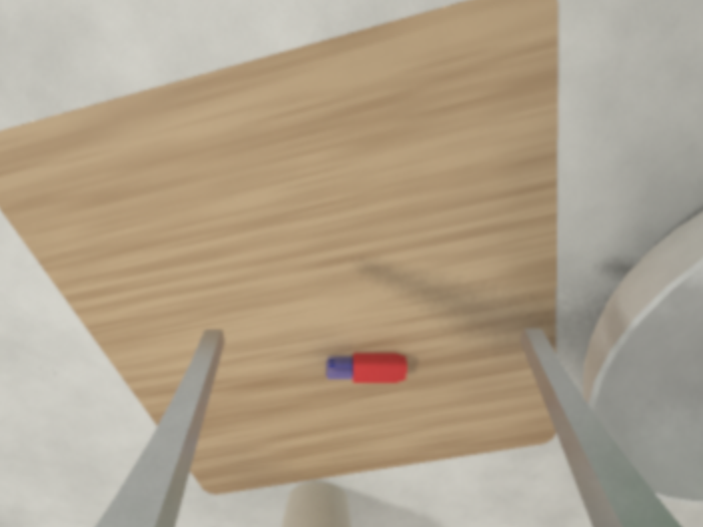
The spot at (592, 370), relative to the gripper: left side or right side?
Options: right | left
Answer:
right
How far would the fingers have to move in a straight line to touch the plug?
Options: 0.048 metres | 0.071 metres | 0.106 metres
Answer:
0.106 metres
How much farther forward along the approach axis is the spot at (592, 370) than the fingertips?
Answer:
0.019 metres
